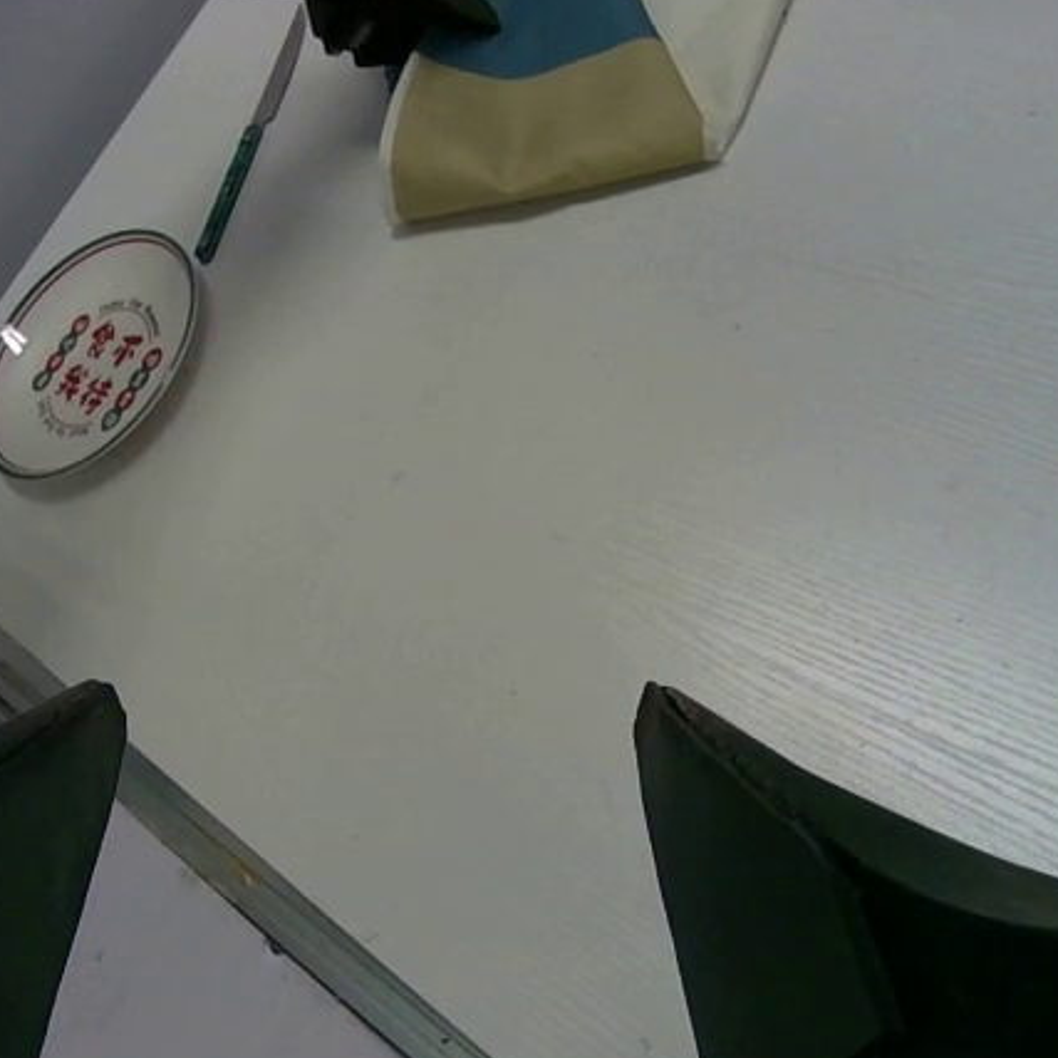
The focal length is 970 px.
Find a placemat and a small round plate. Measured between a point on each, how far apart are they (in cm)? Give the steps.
Placemat: pixel (568, 97), depth ≈ 54.2 cm
Small round plate: pixel (90, 353), depth ≈ 69.8 cm
Offset in the image plane ≈ 33.8 cm
Depth offset = 69.8 − 54.2 = 15.6 cm
Total distance = √(offset in the image plane² + depth offset²) = √(33.8² + 15.6²) = 37.2 cm
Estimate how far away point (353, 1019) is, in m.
0.425
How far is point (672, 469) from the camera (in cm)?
45.3
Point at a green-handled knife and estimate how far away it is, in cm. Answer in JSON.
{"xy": [241, 159], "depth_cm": 69.5}
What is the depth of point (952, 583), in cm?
38.0
